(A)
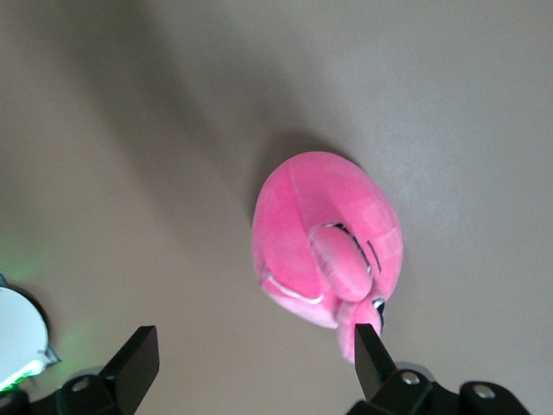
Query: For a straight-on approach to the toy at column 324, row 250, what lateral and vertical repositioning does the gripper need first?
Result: 1.7 in right and 0.9 in up
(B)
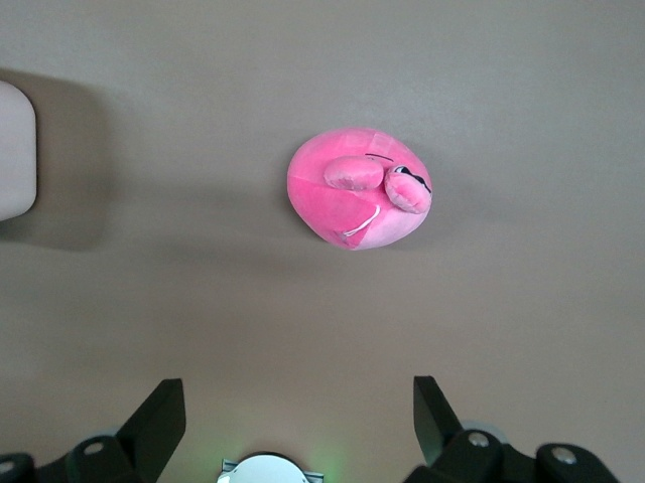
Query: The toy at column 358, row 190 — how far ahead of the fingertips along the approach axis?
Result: Approx. 10.8 in
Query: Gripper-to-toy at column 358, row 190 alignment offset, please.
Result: 2.0 in right and 3.4 in up
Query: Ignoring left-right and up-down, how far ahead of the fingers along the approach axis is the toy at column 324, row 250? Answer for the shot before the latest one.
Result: Approx. 2.9 in
